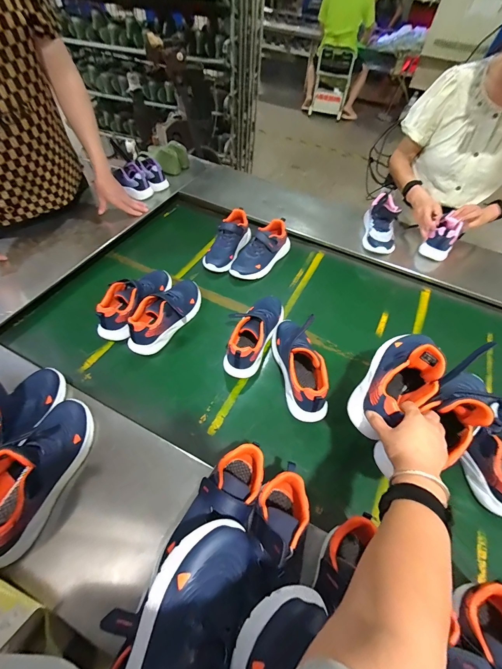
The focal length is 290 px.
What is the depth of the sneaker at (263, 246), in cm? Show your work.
Opposite edges: (283, 220), (238, 279)
True span parallel to the image plane ≈ 23.2 cm
Span in pixels = √((283 - 238)² + (279 - 220)²) = 74 px
Depth = focal length × true span / span in pixels = 290 × 23.2 / 74 = 90.9 cm
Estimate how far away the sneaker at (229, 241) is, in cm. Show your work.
Opposite edges: (244, 210), (208, 270)
True span parallel to the image plane ≈ 22.2 cm
Span in pixels = √((244 - 208)² + (270 - 210)²) = 70 px
Depth = focal length × true span / span in pixels = 290 × 22.2 / 70 = 92.0 cm
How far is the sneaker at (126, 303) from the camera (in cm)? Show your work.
Opposite edges: (161, 270), (102, 338)
True span parallel to the image plane ≈ 24.2 cm
Span in pixels = √((161 - 102)² + (338 - 270)²) = 90 px
Depth = focal length × true span / span in pixels = 290 × 24.2 / 90 = 78.0 cm
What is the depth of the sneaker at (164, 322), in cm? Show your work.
Opposite edges: (194, 282), (128, 348)
True span parallel to the image plane ≈ 24.1 cm
Span in pixels = √((194 - 128)² + (348 - 282)²) = 93 px
Depth = focal length × true span / span in pixels = 290 × 24.1 / 93 = 75.2 cm
